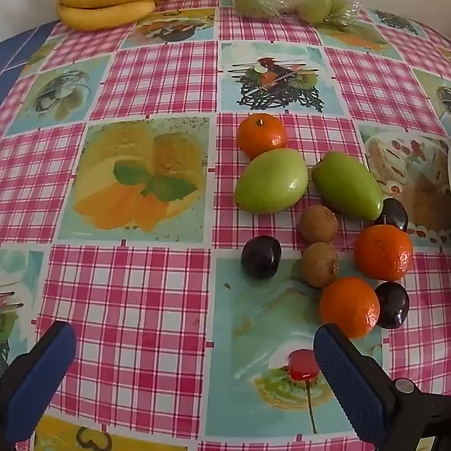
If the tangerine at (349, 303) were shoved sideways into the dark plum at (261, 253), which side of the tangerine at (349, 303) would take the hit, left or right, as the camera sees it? left
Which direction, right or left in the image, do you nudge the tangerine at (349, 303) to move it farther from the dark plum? right
